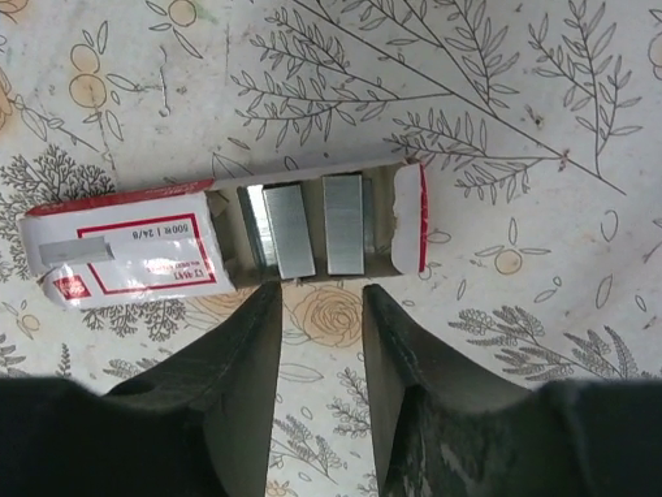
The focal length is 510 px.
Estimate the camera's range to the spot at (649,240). 6.6 inches.
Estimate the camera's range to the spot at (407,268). 6.6 inches.
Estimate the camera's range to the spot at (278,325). 5.2 inches.
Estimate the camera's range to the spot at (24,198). 7.2 inches.
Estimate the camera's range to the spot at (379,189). 6.2 inches.
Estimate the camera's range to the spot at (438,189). 6.5 inches.
